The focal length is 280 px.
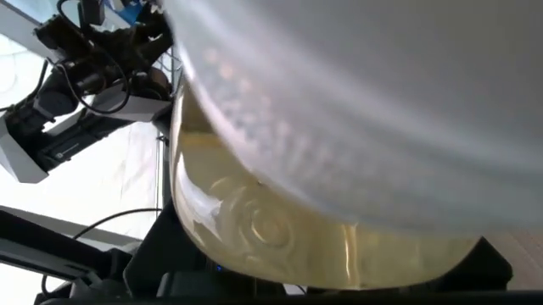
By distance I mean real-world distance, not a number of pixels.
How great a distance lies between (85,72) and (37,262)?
1.056ft

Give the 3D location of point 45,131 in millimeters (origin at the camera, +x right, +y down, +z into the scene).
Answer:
(-425, -35, 518)

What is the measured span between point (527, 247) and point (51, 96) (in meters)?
0.70

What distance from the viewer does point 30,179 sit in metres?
0.53

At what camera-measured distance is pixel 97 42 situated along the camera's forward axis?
475 mm

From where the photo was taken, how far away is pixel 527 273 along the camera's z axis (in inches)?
11.38

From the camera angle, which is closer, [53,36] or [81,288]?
[81,288]

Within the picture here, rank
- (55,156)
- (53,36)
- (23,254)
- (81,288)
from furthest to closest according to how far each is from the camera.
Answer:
(55,156) → (53,36) → (81,288) → (23,254)

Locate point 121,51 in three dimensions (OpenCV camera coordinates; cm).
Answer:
(-26.5, -17.6, 49.0)

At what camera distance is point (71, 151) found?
1.780ft

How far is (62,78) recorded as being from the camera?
1.516 feet

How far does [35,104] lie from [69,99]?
0.06m

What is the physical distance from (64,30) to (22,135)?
0.682ft

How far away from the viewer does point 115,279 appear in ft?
1.09

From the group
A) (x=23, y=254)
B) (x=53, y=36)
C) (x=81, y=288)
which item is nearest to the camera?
(x=23, y=254)

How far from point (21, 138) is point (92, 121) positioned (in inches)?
4.71

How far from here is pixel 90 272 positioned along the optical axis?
1.044ft

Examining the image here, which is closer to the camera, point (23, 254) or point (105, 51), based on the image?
point (23, 254)

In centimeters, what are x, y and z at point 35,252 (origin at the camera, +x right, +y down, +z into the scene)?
(-23.0, 9.9, 26.8)

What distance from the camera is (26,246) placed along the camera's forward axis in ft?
0.86

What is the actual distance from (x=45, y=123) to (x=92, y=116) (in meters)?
0.08

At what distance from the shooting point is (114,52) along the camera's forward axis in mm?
485

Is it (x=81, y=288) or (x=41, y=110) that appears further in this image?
(x=41, y=110)
